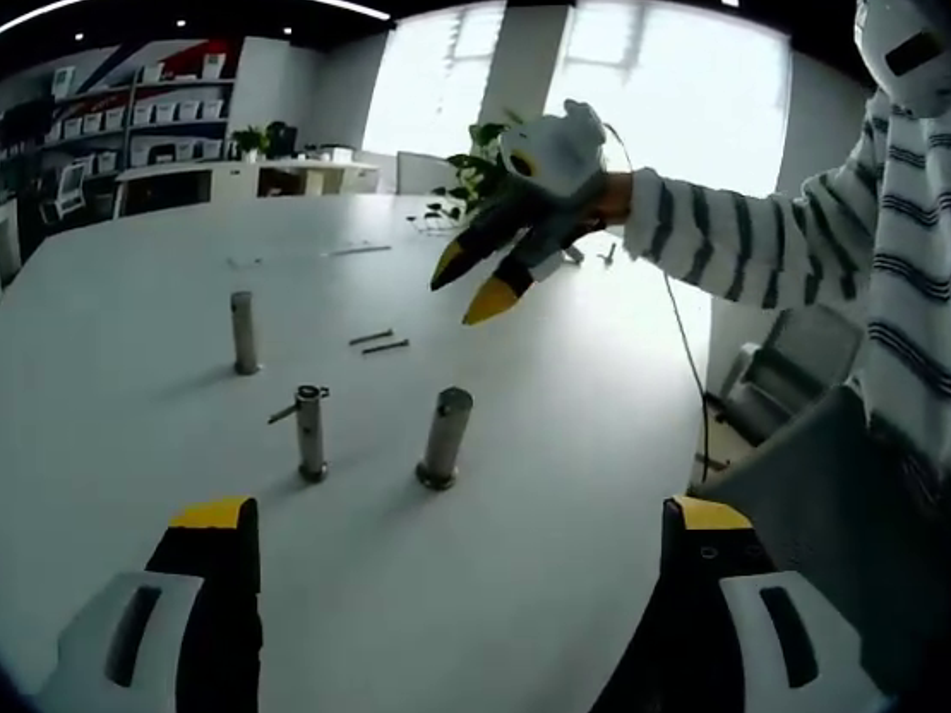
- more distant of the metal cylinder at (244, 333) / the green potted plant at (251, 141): green potted plant
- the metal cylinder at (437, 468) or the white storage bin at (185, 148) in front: metal cylinder
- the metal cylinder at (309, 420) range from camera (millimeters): 173
